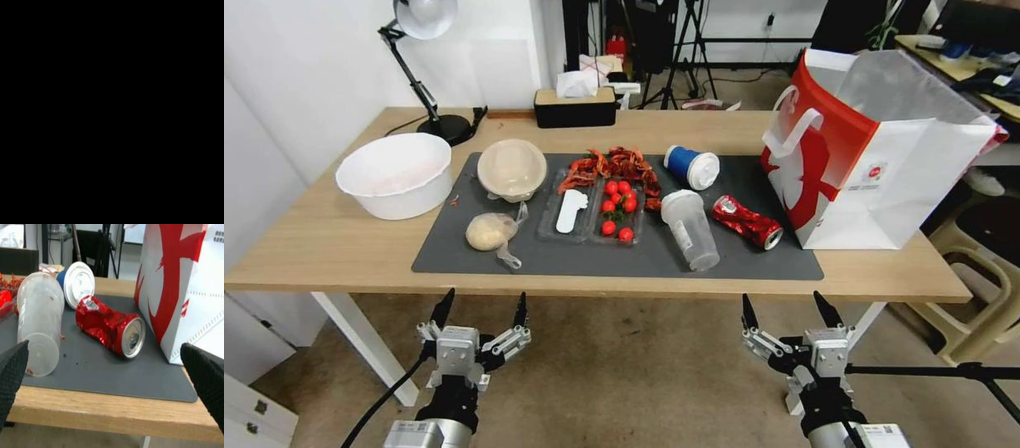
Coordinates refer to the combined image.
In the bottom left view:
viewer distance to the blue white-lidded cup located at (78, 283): 46.9 centimeters.
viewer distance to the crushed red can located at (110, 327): 32.0 centimeters.
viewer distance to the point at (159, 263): 38.5 centimeters.
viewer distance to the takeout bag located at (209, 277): 29.0 centimeters.
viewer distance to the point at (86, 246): 266.1 centimeters.
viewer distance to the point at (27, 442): 100.4 centimeters.
